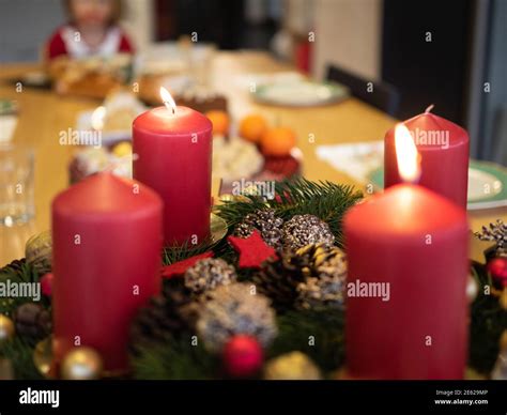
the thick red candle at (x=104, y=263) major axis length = 0.112 meters
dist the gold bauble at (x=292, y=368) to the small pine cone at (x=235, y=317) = 0.043 meters
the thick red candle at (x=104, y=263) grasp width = 0.060 meters
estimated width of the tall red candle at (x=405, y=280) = 0.066 meters
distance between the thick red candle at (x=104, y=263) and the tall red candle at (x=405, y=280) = 0.174 meters
